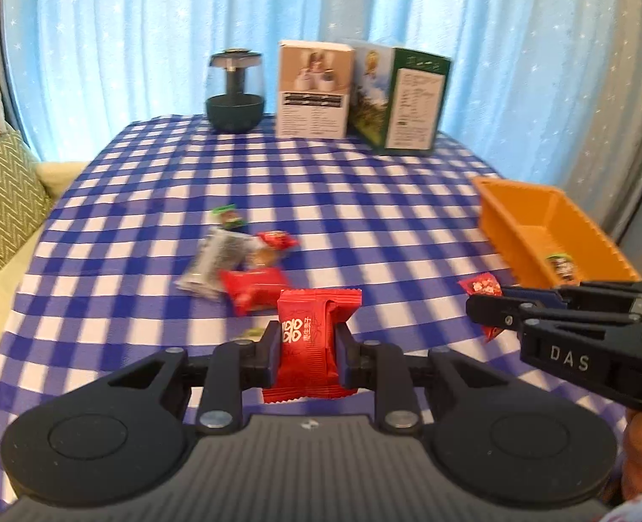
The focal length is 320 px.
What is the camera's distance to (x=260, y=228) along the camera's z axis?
36.2cm

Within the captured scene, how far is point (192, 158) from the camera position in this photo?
47.9 centimetres

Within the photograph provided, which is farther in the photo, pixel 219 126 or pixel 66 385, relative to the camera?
pixel 219 126

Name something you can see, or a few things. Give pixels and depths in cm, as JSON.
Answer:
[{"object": "red snack packet", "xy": [314, 323], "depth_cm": 14.0}, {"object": "orange bin", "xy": [526, 221], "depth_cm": 43.4}, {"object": "green box", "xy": [407, 100], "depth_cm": 49.0}, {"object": "dark lamp-like jar", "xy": [234, 96], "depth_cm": 55.6}, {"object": "white box", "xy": [314, 91], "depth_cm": 52.8}]

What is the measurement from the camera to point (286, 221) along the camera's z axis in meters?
0.378

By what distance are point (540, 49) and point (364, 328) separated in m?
0.974

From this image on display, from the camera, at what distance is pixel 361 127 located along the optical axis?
593mm

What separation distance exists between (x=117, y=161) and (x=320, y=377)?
0.541 metres

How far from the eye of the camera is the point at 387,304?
298mm

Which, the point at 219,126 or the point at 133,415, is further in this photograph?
the point at 219,126

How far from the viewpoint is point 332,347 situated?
13.2cm

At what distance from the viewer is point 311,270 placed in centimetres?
32.2

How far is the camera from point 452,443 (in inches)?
2.01

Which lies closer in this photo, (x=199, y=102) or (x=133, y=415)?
(x=133, y=415)

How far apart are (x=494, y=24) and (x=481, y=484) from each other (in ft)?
3.359

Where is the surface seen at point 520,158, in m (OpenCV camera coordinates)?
(0.661, -0.328, 0.853)

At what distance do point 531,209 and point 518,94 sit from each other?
57.8 centimetres

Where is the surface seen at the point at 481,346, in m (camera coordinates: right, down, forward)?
(0.153, 0.083, 0.267)
